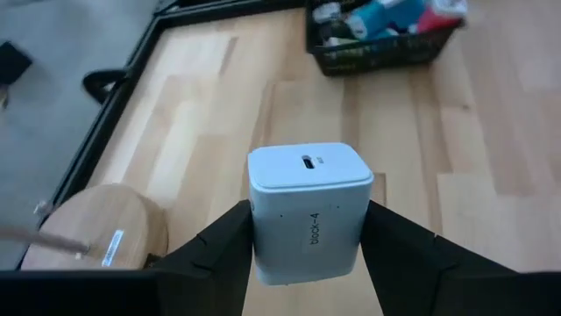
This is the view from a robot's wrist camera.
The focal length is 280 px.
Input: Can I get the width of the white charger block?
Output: 3.5 cm
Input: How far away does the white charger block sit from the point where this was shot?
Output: 8.6 cm
